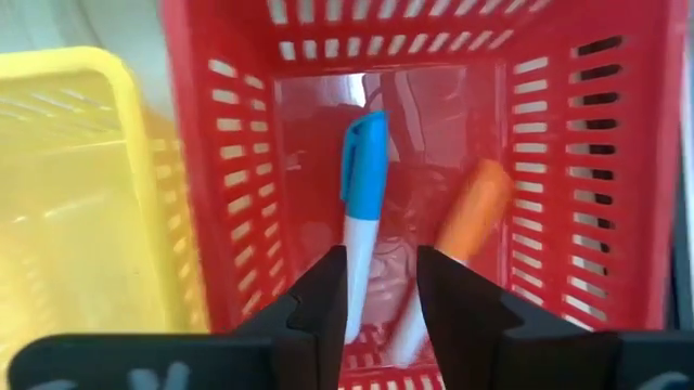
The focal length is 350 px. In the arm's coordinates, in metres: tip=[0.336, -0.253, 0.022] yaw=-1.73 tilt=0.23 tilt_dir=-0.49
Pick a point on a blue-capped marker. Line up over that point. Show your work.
Blue-capped marker: pixel (364, 150)
Where the gripper would land: (373, 242)
Offset right in the image: about -0.003 m
Offset up in the image: about 0.033 m
Image right, in the arm's axes = (cos(yaw), sin(yaw)) = (cos(-1.73), sin(-1.73)) = (-0.159, -0.987)
Image up, in the arm's axes = (-sin(yaw), cos(yaw)) = (0.987, -0.159)
Move = offset right * image right + offset up * image up = -0.003 * (-0.159, -0.987) + 0.033 * (0.987, -0.159) = (0.033, -0.002) m
Goal = tip + move = (0.336, -0.253) + (0.033, -0.002) = (0.369, -0.255) m
Distance to move = sqrt(0.033^2 + (-0.002)^2) = 0.033 m
Lined up before the move (within 0.02 m)? 0.033 >= 0.02, so no
